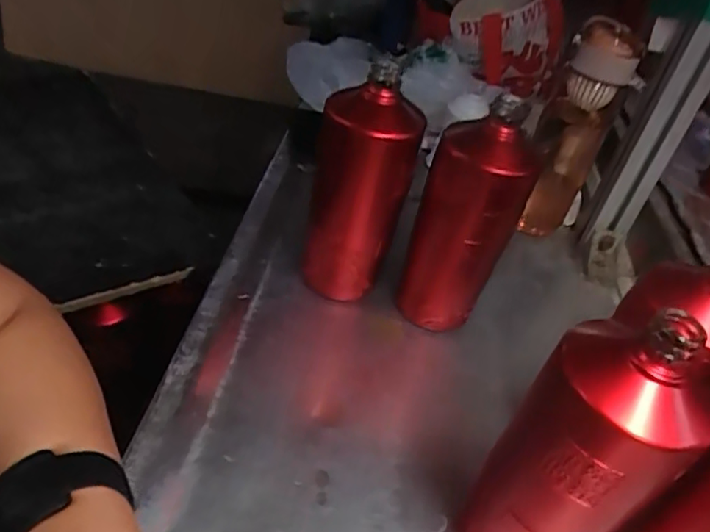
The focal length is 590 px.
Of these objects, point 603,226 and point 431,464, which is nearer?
point 431,464

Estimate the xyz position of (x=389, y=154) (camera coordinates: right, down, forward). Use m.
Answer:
(0.028, -0.088, 0.464)

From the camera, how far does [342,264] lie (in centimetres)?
52.2

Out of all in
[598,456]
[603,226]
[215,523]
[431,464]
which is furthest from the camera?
[603,226]

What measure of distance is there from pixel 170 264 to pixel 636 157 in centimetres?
56.7

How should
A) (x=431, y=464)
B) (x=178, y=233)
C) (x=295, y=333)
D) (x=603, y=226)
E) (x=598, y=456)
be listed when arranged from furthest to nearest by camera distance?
(x=178, y=233) → (x=603, y=226) → (x=295, y=333) → (x=431, y=464) → (x=598, y=456)

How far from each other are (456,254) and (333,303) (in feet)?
0.42

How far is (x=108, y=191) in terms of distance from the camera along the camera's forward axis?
32.67 inches

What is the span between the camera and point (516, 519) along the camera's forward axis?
13.30 inches

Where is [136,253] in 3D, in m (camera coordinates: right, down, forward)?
(-0.278, -0.016, 0.748)

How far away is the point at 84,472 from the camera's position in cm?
27.4

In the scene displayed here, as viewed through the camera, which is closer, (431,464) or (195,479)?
(195,479)

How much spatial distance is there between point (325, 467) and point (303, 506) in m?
0.03

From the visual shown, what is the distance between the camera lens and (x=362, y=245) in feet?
1.66

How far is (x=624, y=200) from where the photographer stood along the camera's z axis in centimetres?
68.0

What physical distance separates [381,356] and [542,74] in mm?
681

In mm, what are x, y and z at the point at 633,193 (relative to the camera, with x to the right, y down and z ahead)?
(321, -83, 674)

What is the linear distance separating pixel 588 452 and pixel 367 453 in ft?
0.63

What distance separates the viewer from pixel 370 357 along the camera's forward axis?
51.9 cm

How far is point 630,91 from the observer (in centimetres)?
67.7

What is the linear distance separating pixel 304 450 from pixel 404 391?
4.16 inches

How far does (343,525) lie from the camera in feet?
1.29

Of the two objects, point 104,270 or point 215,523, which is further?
point 104,270
